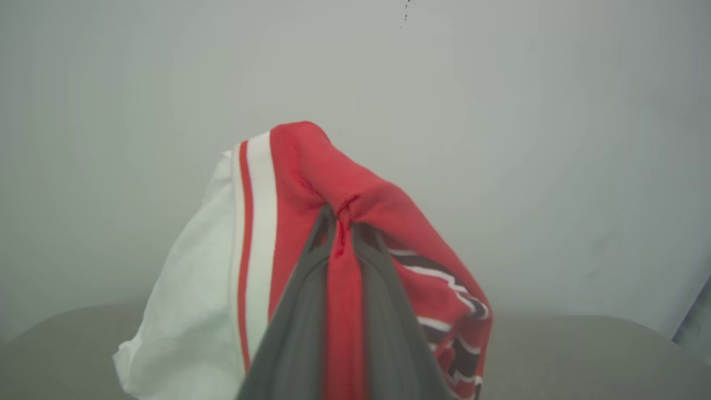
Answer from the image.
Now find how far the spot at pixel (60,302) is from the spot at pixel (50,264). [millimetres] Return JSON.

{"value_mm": 90}

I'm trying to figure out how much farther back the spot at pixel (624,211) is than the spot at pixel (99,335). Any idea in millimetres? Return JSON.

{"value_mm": 318}

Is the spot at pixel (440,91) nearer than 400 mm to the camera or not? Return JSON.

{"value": false}

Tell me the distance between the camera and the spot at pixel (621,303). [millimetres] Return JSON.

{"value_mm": 728}

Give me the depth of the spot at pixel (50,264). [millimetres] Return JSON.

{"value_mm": 508}

